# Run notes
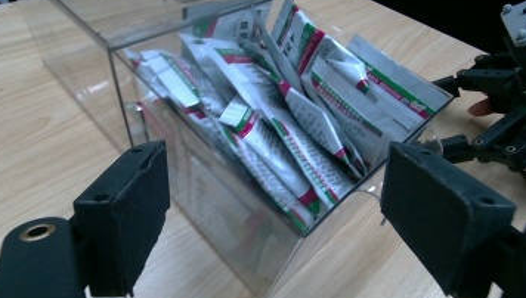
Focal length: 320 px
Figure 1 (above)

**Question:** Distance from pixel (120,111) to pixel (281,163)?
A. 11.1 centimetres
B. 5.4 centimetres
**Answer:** A

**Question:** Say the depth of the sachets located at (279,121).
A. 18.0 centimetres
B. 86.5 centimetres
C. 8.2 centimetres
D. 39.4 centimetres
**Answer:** A

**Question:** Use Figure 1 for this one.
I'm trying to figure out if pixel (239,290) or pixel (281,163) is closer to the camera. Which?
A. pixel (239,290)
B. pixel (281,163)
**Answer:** B

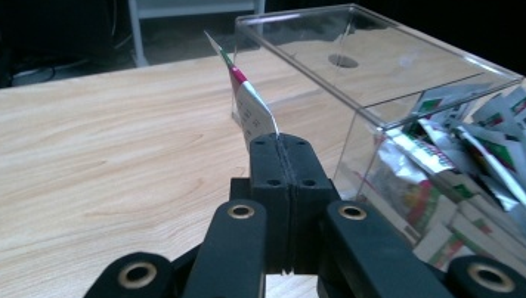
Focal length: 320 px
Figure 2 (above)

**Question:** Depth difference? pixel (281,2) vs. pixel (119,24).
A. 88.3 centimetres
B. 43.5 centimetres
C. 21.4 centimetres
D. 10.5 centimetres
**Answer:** B

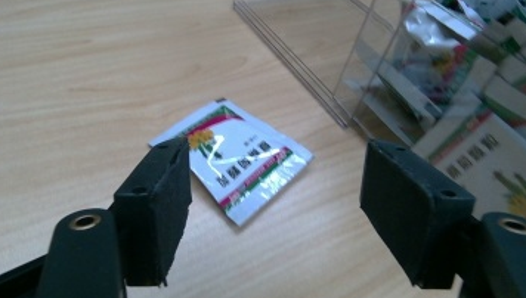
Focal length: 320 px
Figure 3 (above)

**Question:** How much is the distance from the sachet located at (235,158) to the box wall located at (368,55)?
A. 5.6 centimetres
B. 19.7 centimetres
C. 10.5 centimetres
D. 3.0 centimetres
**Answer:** C

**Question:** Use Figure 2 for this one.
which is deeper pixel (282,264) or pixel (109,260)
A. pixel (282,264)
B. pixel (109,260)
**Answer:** B

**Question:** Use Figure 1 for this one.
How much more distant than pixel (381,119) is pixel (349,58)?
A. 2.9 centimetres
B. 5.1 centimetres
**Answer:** A

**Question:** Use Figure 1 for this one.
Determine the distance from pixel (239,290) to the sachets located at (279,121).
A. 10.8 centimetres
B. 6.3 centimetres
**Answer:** A

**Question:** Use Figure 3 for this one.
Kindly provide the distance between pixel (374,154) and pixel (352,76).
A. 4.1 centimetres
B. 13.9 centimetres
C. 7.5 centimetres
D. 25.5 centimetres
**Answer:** B

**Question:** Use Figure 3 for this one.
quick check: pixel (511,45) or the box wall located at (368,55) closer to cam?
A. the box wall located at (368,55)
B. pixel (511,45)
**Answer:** B

